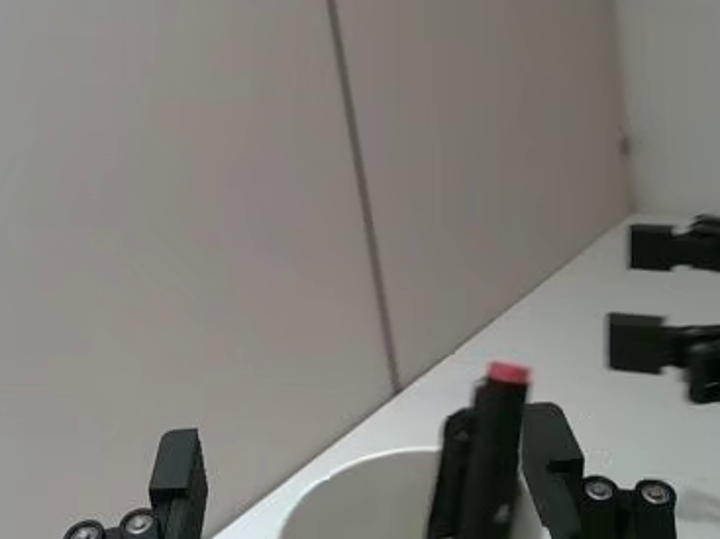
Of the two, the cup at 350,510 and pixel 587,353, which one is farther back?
pixel 587,353
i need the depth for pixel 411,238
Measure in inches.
about 22 in
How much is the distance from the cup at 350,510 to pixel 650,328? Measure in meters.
about 0.13 m
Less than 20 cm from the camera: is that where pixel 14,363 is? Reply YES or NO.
NO
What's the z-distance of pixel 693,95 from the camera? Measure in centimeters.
about 75 cm
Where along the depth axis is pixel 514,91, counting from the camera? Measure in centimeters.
about 64 cm
